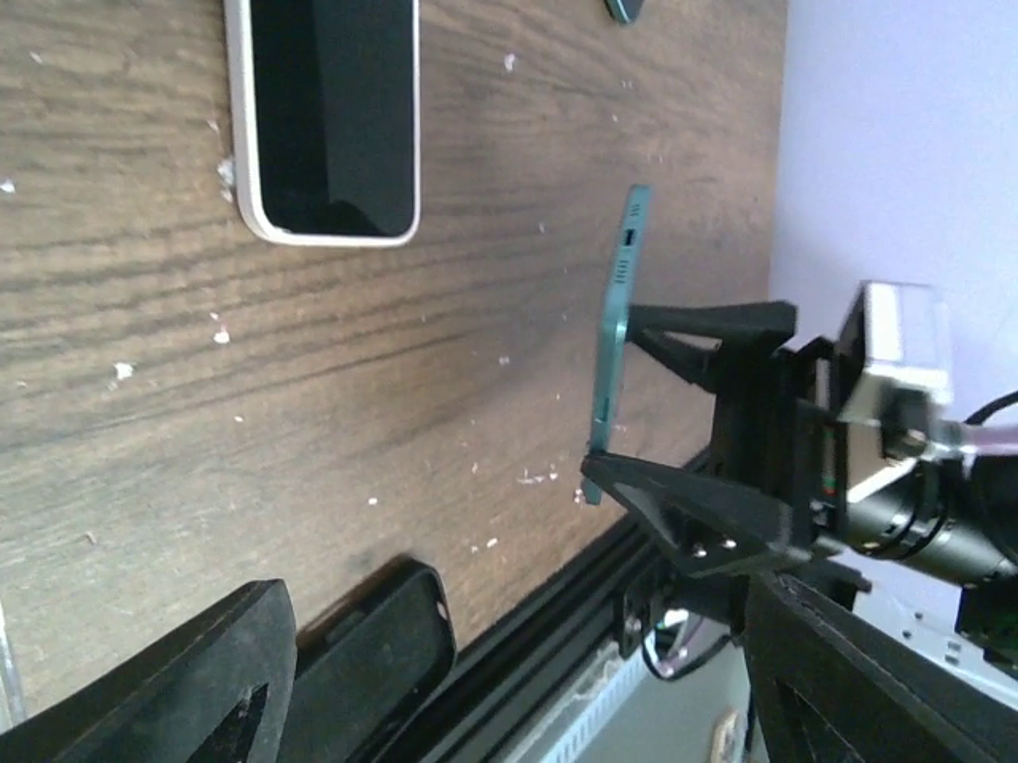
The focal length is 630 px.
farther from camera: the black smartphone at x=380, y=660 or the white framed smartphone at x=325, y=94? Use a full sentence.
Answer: In this photo, of the black smartphone at x=380, y=660 and the white framed smartphone at x=325, y=94, the more distant one is the black smartphone.
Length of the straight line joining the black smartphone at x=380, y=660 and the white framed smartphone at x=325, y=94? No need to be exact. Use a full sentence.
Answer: A string stretched from the black smartphone at x=380, y=660 to the white framed smartphone at x=325, y=94 would measure 24 cm.
